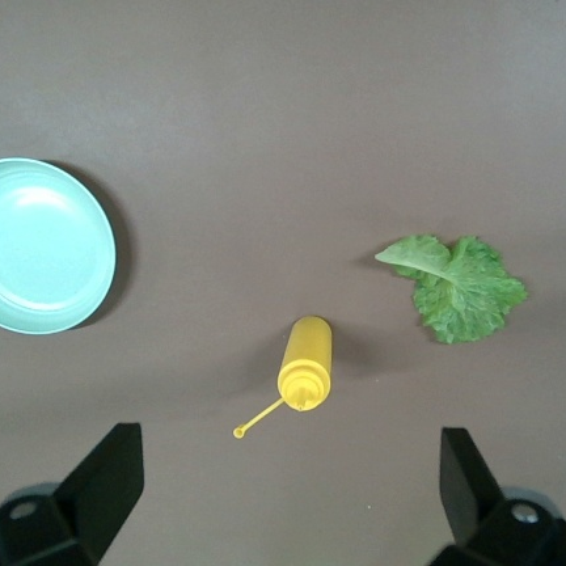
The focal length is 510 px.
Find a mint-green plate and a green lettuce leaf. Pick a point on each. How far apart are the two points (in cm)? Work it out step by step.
Mint-green plate: pixel (28, 250), depth ≈ 57.6 cm
Green lettuce leaf: pixel (464, 291), depth ≈ 55.5 cm
Difference across the image ≈ 49.4 cm
Depth difference = 57.6 − 55.5 = 2.1 cm
Distance = √(difference across the image² + depth difference²) = √(49.4² + 2.1²) = 49.4 cm
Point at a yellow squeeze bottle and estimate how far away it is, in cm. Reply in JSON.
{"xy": [304, 383], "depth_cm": 43.9}
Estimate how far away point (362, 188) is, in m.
0.556
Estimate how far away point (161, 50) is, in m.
0.535
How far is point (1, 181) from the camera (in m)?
0.557
